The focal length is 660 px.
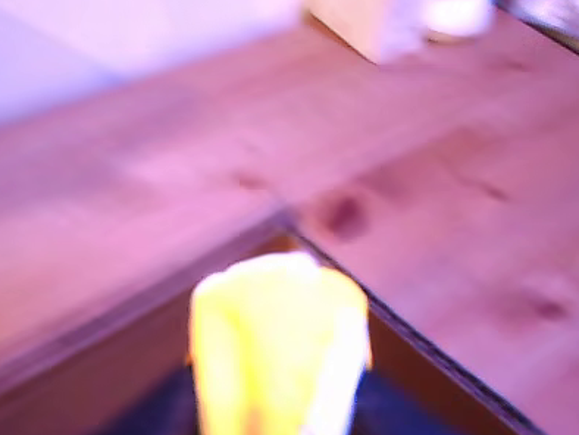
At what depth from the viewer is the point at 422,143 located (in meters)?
0.512

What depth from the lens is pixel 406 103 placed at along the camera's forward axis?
54.4 centimetres

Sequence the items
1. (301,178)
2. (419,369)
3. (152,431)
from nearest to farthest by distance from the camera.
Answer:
(152,431) → (419,369) → (301,178)

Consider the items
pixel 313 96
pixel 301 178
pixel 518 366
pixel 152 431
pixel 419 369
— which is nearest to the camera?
pixel 152 431

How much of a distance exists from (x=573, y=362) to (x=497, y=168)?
160 mm

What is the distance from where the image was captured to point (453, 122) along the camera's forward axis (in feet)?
1.746

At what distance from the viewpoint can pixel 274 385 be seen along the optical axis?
96 mm

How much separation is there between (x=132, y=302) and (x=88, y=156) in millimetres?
134

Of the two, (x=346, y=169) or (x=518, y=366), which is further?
(x=346, y=169)

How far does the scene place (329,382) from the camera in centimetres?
9.8

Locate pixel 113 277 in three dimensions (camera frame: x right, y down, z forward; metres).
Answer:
(-0.108, 0.037, 0.401)

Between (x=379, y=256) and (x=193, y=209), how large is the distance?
0.128 m

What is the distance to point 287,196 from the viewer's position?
1.515 ft

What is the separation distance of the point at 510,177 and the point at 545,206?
0.033 m

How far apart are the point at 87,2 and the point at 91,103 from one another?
8.0 centimetres

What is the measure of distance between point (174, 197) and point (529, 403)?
251 millimetres

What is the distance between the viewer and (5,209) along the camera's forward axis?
0.429 metres

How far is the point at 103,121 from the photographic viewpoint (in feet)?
1.629

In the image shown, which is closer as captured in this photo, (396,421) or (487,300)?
(396,421)

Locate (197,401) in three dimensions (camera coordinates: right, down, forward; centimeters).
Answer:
(-1.4, 2.9, 10.2)

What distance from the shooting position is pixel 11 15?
0.434 m

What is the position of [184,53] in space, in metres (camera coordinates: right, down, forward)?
(-0.088, -0.137, 0.549)
